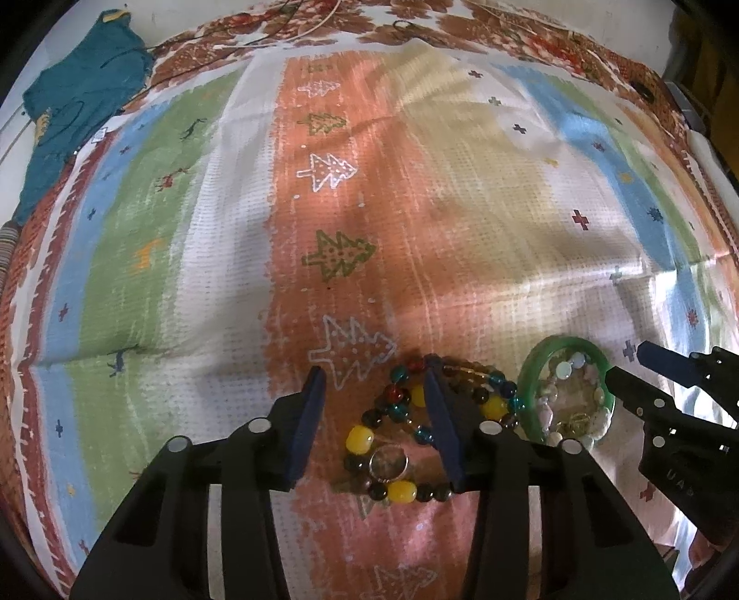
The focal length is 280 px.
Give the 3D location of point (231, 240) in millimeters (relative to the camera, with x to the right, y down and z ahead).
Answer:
(-92, -41, 164)

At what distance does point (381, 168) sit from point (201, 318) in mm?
156

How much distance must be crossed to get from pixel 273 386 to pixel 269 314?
36 mm

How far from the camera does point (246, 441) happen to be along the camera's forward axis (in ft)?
0.225

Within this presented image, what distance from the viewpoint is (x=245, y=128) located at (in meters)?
0.204

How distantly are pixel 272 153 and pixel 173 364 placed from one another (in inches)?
6.62

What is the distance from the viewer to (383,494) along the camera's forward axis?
0.114m

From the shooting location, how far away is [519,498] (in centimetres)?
4.8

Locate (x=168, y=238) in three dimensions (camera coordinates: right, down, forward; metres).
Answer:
(-0.149, -0.048, 0.162)

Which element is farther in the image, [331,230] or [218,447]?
[331,230]

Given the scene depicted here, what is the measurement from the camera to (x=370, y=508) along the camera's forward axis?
0.371 ft

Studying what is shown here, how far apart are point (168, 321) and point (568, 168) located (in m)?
0.342

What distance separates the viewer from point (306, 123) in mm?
205

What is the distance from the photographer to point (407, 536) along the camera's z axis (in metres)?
0.108

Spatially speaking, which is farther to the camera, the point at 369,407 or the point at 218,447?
the point at 369,407

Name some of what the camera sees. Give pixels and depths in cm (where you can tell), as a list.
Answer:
- beaded bracelet [402, 443]
- green bangle [536, 369]
- striped cloth [462, 230]: 16.6 cm
- small silver ring [386, 463]
- teal garment [78, 106]

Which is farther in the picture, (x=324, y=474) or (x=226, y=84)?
(x=226, y=84)

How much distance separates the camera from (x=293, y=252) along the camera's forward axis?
0.535ft
